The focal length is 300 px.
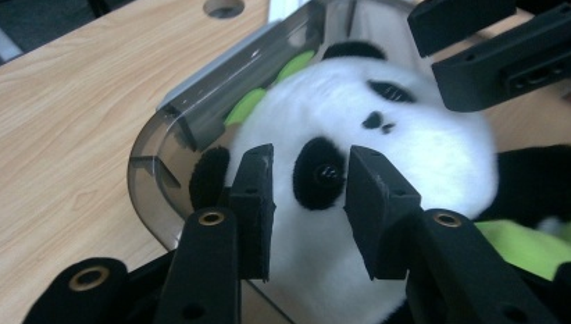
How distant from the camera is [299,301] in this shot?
11.2cm

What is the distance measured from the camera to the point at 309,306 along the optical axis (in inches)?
4.36

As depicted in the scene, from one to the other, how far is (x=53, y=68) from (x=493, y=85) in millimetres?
372

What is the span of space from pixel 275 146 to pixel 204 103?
0.035 meters

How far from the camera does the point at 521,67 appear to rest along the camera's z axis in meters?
0.099

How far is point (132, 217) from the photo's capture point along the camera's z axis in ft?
0.744

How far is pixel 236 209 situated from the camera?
74 millimetres

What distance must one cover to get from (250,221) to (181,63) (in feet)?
0.924

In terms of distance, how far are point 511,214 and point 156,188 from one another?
0.140m

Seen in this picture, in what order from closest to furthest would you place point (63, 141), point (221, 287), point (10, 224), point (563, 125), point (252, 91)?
point (221, 287)
point (252, 91)
point (10, 224)
point (63, 141)
point (563, 125)

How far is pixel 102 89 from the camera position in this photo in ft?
0.951

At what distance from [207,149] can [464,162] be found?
0.341ft

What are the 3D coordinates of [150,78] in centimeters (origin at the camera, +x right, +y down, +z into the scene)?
(-13.5, -8.3, 29.9)

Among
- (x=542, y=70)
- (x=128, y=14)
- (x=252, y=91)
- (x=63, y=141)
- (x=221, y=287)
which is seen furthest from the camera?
(x=128, y=14)

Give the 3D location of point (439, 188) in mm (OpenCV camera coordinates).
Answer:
(53, 9, 103)

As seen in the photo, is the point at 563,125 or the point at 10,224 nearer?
the point at 10,224

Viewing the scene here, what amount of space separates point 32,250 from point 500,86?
0.957 feet

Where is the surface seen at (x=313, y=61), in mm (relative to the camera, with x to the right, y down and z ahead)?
(15, -55, 166)

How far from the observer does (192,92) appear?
0.124 meters

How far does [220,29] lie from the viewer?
0.339 m

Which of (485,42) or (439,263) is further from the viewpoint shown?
(485,42)

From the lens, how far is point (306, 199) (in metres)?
0.114
